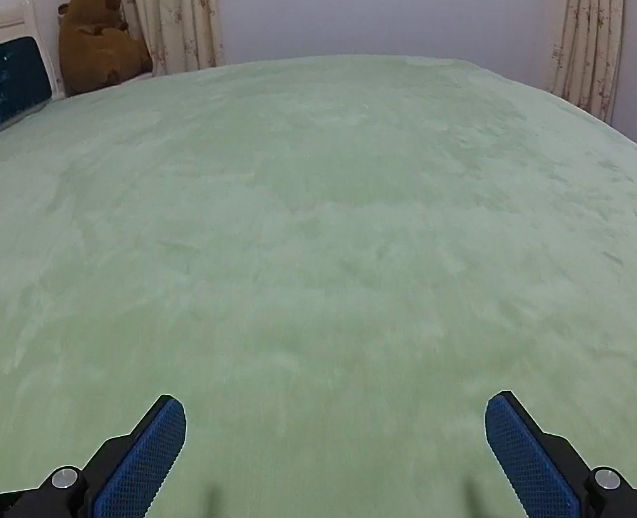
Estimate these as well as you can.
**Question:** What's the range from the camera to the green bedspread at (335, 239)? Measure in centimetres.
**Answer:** 27.7

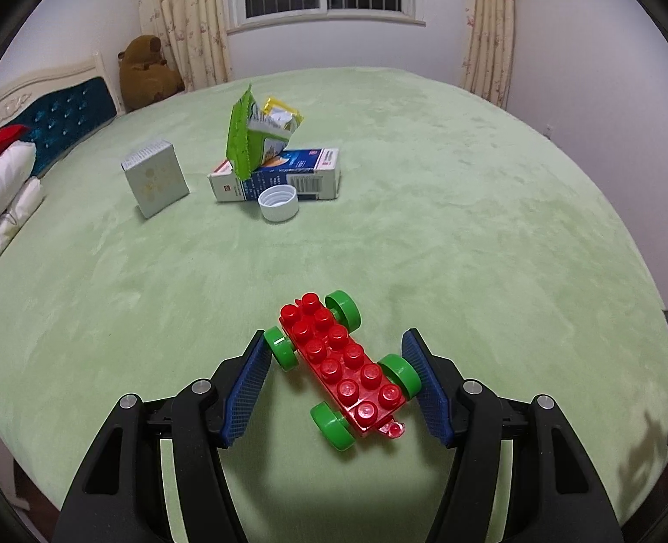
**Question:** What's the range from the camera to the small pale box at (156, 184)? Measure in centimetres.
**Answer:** 22.3

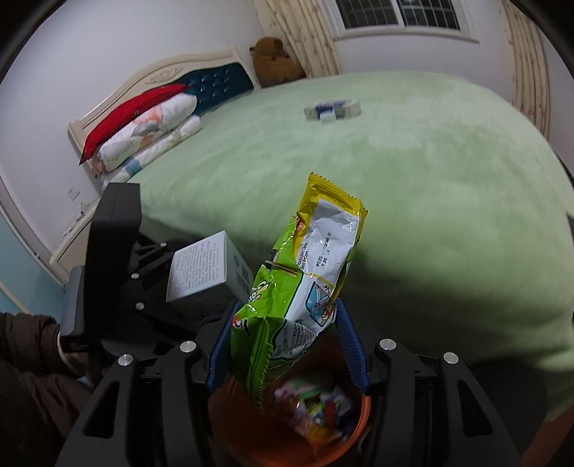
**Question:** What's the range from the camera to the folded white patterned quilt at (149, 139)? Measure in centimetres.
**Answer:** 90.0

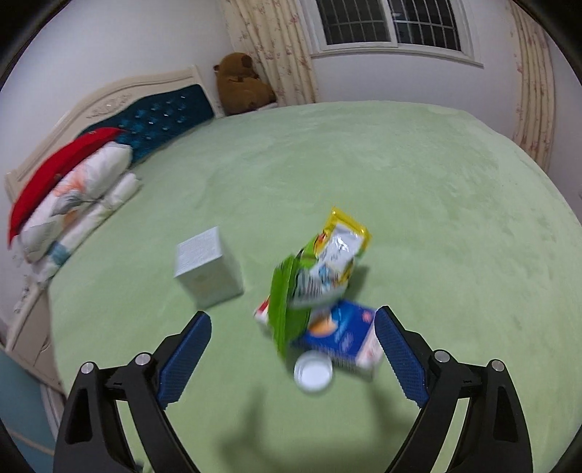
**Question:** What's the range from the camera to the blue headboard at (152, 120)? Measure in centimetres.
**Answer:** 114.4

